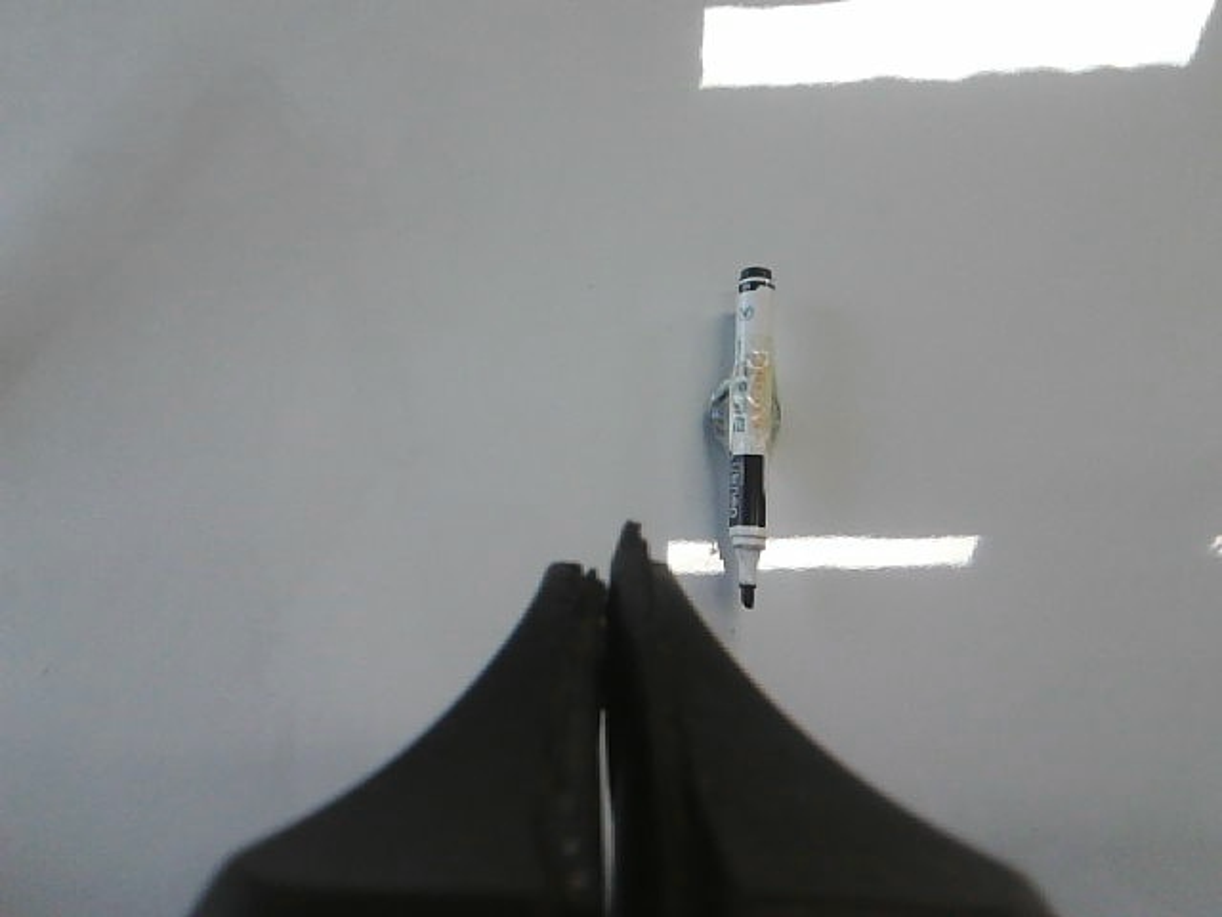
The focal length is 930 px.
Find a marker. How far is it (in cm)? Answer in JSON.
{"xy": [753, 396], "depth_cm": 36.7}
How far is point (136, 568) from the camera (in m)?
0.368
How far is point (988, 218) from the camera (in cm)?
41.3
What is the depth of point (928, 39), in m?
0.434
